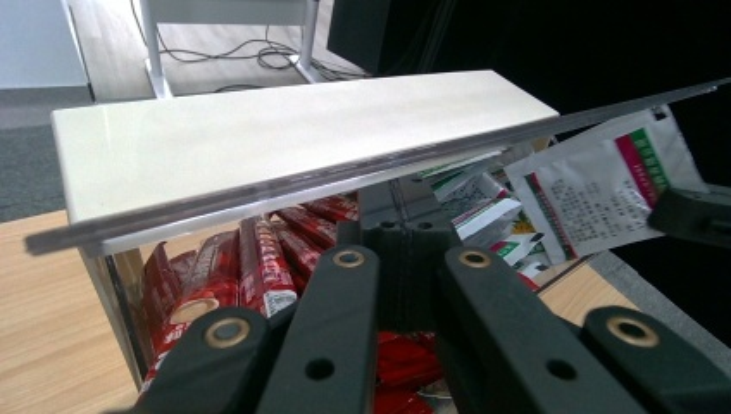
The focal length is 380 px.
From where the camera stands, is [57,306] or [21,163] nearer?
[57,306]

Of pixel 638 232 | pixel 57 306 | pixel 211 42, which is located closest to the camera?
pixel 638 232

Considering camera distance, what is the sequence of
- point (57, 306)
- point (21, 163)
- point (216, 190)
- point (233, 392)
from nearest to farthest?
point (233, 392) < point (216, 190) < point (57, 306) < point (21, 163)

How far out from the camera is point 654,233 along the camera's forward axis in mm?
193

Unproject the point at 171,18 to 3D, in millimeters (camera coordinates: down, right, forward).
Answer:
(-810, -830, 1588)

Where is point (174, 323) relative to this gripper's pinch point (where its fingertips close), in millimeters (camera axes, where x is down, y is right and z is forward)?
(36, -73, 11)

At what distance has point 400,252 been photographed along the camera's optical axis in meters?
0.09

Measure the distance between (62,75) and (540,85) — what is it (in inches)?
69.79

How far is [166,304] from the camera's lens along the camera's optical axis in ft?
0.51

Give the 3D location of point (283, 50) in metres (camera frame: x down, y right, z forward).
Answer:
(-0.936, -0.491, 2.231)

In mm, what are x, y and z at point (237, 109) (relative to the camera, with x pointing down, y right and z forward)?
(-44, -58, 167)

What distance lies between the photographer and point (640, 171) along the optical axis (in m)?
0.19

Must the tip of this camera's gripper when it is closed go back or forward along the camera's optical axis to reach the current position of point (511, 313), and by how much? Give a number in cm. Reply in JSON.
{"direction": "back", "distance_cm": 5.0}

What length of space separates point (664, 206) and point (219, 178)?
0.21m

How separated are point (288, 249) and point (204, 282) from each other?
43 mm

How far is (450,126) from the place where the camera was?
204 millimetres

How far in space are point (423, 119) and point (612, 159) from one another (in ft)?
0.33

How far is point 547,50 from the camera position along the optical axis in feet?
4.12

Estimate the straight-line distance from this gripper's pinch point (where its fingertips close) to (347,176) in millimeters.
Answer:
50

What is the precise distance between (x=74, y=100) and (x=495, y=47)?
1.64 metres

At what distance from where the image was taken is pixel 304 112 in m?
0.18

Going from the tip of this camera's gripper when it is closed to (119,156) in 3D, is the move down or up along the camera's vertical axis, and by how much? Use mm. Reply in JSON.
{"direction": "up", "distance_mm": 20}

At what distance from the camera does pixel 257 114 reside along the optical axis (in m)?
0.17

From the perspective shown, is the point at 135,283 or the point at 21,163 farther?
the point at 21,163

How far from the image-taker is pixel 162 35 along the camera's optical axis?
203.3 centimetres

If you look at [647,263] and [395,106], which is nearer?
[395,106]

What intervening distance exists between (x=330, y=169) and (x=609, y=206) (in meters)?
0.15
